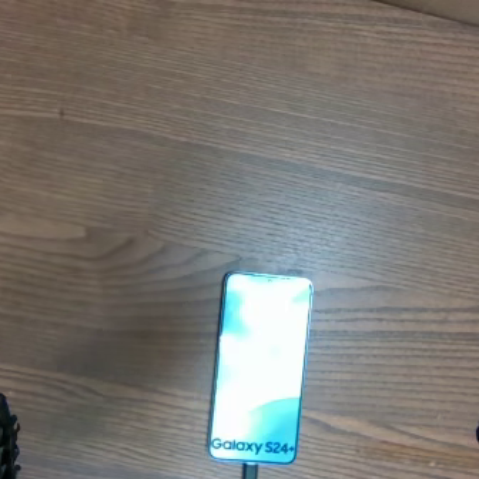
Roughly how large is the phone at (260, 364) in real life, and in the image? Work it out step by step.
True size ≈ 15.8 cm
Edges: (251, 463), (269, 276)
Size in pixels = √((269 - 251)² + (463 - 276)²) = 188 px
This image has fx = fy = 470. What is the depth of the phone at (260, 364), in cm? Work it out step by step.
Distance from the camera = focal length × true size / size in pixels = 470 × 15.8 / 188 = 39.5 cm
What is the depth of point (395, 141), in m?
0.42
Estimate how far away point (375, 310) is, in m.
0.41
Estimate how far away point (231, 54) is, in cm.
40.8
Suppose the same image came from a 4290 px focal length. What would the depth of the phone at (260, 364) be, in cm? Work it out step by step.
Distance from the camera = focal length × true size / size in pixels = 4290 × 15.8 / 188 = 360.5 cm
